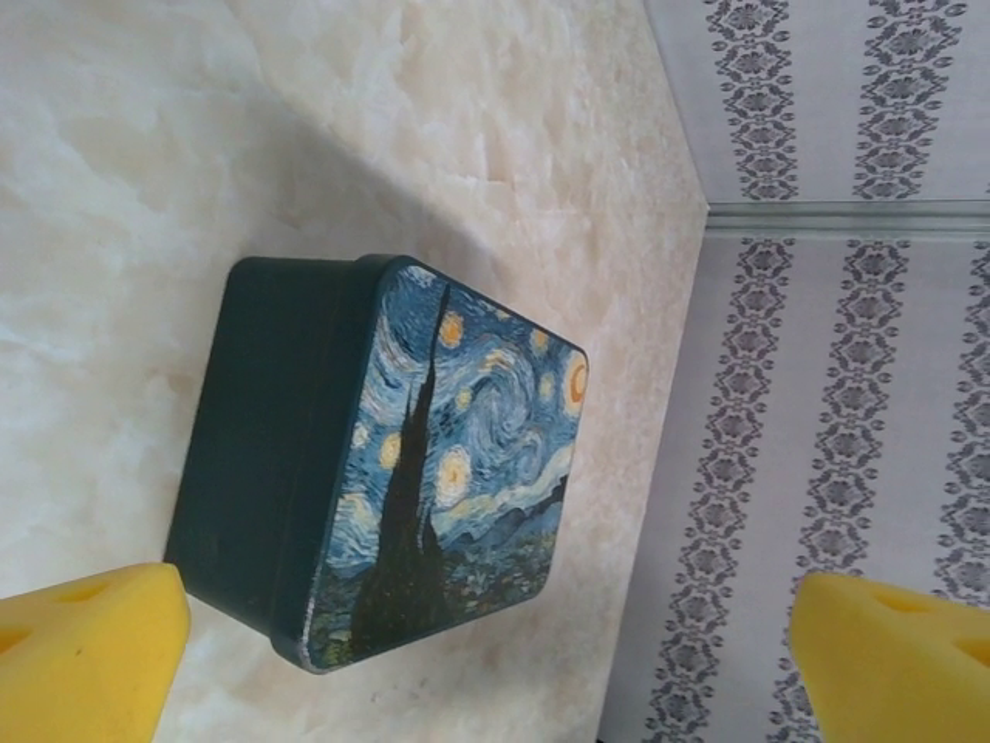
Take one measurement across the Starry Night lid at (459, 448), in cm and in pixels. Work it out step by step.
Real size ≈ 12.6 cm
Edge pixels: (416, 639), (493, 304)
Size in the image = √((493 − 416)² + (639 − 304)²) = 344 px
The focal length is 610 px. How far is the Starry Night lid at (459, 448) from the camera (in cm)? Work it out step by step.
Distance = focal length × real size ÷ size in the image = 610 × 12.6 ÷ 344 = 22.3 cm
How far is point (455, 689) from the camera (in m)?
0.402
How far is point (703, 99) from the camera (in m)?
0.680
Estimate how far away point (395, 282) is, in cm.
18.3
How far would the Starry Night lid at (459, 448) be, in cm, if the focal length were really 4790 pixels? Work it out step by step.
Distance = focal length × real size ÷ size in the image = 4790 × 12.6 ÷ 344 = 175.4 cm
